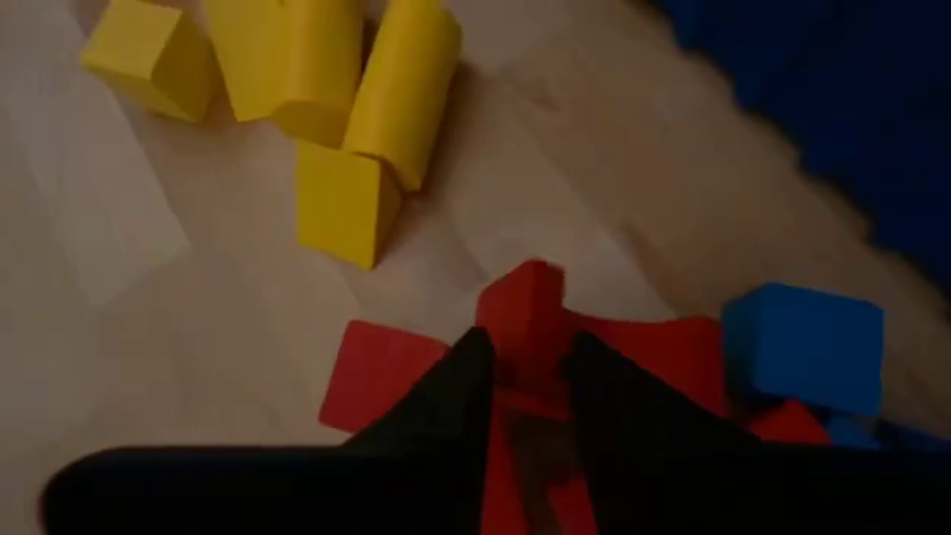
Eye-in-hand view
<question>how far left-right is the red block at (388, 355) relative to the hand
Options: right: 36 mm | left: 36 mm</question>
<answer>left: 36 mm</answer>
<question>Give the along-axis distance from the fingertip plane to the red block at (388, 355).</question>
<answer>23 mm.</answer>
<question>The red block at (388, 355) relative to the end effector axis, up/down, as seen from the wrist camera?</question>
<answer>Down: 15 mm.</answer>
